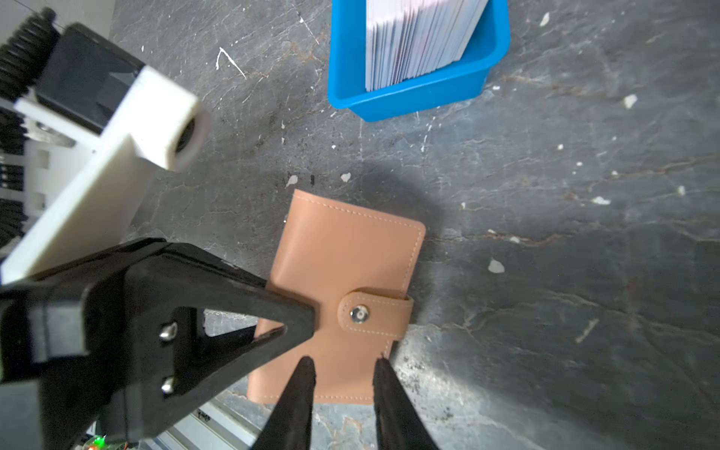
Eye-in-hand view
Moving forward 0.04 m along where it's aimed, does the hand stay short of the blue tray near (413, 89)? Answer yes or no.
Yes
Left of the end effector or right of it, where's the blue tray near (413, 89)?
Right
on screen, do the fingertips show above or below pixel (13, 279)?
Below
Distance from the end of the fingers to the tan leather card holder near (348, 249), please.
51 mm
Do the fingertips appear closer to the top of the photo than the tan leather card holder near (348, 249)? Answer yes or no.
No
